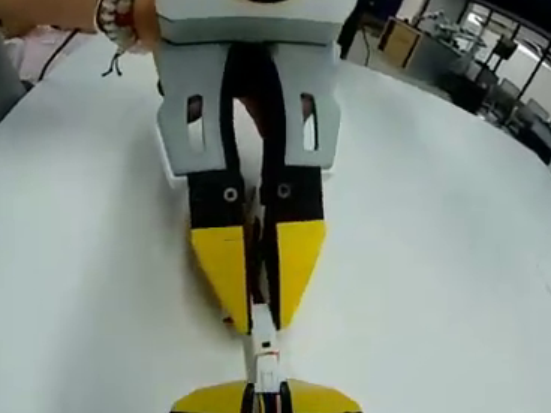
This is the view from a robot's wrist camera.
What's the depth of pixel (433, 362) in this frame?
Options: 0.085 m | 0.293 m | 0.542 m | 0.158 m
0.158 m
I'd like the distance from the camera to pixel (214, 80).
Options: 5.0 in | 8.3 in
5.0 in
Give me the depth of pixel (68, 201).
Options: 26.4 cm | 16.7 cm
16.7 cm
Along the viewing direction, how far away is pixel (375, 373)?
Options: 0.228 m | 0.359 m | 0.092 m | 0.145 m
0.145 m
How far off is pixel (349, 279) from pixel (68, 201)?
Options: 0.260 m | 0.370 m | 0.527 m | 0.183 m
0.183 m
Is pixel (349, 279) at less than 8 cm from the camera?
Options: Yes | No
No
